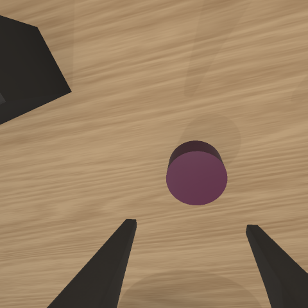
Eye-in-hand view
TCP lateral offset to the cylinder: right 0.006 m
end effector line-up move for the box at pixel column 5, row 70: left 0.116 m / up 0.094 m
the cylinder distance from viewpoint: 0.177 m
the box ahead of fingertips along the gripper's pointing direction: 0.022 m
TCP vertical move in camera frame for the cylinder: up
